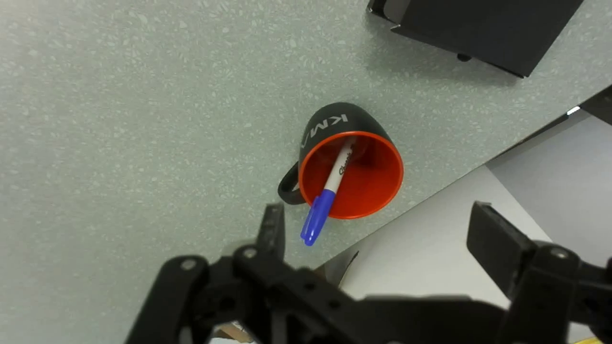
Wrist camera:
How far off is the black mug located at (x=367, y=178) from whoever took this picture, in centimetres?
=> 34.6 cm
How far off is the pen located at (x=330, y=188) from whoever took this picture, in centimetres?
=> 30.9 cm
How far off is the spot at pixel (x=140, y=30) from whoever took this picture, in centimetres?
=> 30.7 cm
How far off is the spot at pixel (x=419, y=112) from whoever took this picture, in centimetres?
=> 36.1 cm
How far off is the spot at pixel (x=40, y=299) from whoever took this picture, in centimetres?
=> 49.3 cm
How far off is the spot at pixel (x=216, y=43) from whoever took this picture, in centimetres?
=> 31.5 cm
